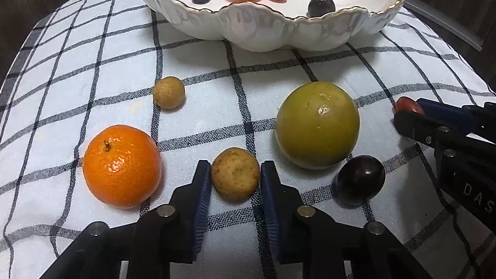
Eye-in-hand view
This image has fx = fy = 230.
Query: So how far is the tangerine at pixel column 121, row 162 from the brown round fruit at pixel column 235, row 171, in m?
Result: Approximately 0.056 meters.
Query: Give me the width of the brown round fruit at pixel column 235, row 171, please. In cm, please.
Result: Approximately 2.5 centimeters.
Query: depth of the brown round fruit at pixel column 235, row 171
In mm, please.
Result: Approximately 109 millimeters.
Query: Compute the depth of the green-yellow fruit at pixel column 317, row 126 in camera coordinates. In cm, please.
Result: Approximately 10.5 centimeters.
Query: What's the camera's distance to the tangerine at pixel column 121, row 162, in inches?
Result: Approximately 4.0 inches.
